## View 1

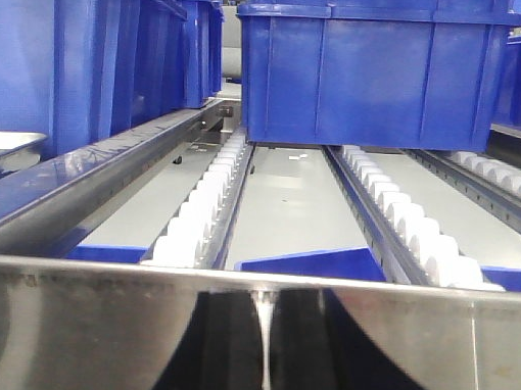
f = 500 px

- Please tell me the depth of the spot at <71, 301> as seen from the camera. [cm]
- 18 cm.
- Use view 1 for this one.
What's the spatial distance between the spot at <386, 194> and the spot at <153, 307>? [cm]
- 31 cm.
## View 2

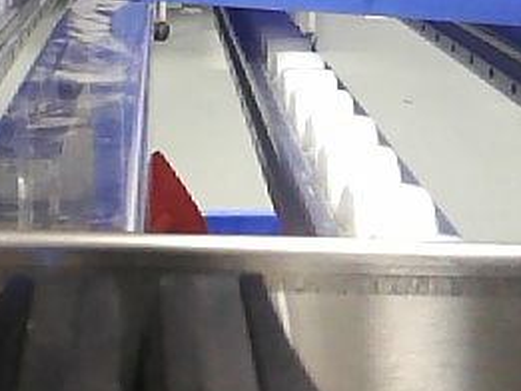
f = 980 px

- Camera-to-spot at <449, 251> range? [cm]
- 18 cm.
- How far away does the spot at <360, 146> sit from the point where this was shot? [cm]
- 34 cm.
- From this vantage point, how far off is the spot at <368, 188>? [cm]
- 30 cm.
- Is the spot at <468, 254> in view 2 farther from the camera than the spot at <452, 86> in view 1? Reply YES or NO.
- NO.
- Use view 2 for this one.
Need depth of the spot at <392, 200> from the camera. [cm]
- 30 cm.
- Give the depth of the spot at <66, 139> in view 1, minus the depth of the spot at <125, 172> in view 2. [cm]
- 18 cm.
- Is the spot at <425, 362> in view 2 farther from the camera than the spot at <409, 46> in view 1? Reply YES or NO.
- NO.
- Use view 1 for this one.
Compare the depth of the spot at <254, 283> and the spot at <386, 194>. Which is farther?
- The spot at <386, 194>.
